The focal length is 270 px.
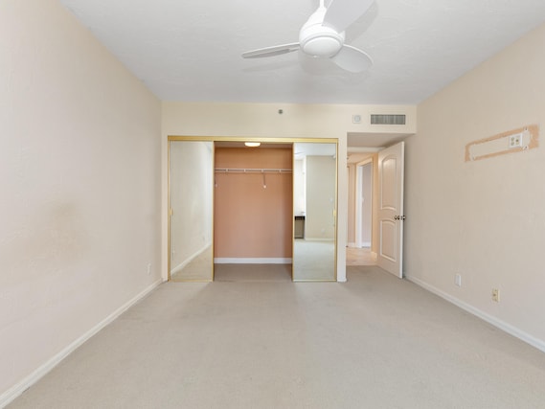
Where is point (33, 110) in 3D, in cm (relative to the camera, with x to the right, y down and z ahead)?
(-147, -58, 164)

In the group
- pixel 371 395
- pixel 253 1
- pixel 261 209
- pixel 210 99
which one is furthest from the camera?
pixel 261 209

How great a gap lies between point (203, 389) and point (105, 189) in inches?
72.4

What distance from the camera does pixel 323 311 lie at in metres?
2.73

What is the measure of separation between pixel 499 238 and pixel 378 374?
1.72 meters

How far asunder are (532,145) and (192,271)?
4.04m

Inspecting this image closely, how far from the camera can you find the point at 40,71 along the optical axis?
5.58ft

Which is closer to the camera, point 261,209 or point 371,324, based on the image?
point 371,324

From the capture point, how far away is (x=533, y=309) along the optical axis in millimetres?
2091

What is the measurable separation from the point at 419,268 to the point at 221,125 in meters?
3.37

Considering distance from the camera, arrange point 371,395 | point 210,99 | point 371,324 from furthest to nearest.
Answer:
1. point 210,99
2. point 371,324
3. point 371,395

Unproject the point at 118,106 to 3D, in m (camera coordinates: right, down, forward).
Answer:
(-1.50, -0.95, 2.60)

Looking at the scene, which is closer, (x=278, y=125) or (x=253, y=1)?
(x=253, y=1)

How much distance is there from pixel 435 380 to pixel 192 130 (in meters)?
3.67

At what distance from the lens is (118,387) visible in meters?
1.61

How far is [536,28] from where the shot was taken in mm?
2054

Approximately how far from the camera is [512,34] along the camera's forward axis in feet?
7.05

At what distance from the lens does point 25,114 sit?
1.59 meters

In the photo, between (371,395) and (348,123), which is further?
(348,123)

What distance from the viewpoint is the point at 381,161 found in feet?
14.9

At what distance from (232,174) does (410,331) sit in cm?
369

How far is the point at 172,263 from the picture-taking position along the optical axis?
3836 millimetres

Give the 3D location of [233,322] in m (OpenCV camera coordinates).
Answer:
(-0.36, 1.09, 2.47)
